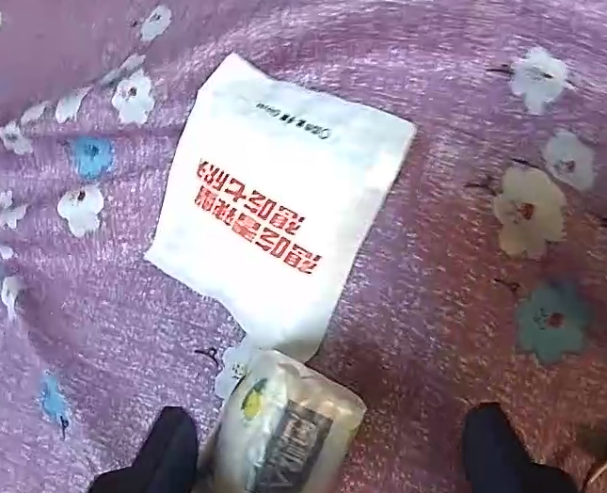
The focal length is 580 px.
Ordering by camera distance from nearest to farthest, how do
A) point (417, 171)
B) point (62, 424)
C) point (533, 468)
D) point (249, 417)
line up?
point (533, 468), point (249, 417), point (417, 171), point (62, 424)

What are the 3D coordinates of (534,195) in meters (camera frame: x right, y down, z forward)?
(0.064, -0.015, 0.154)

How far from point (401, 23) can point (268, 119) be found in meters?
0.054

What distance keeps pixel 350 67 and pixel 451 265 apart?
7.3cm

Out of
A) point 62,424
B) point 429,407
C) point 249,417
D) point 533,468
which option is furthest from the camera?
point 62,424

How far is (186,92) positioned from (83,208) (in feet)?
0.202

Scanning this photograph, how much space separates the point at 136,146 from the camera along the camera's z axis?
8.35 inches

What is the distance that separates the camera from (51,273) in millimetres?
219

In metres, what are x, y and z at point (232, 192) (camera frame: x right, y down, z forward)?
(-0.022, -0.017, 0.182)

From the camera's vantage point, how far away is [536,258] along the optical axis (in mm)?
148

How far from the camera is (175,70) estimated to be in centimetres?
20.3

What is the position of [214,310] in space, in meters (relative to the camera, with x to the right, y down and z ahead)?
(-0.029, 0.020, 0.185)

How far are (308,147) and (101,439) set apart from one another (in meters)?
0.122

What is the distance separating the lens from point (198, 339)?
18.5cm

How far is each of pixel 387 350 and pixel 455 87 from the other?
3.29 inches

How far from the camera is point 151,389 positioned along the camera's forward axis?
186 millimetres

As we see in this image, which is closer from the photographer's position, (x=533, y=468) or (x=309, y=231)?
(x=533, y=468)

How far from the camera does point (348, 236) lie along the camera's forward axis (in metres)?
0.162

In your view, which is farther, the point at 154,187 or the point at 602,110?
the point at 154,187

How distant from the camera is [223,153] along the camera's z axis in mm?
187

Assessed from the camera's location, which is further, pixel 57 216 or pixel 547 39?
pixel 57 216

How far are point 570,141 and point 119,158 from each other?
0.160 meters

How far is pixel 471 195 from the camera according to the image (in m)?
0.162
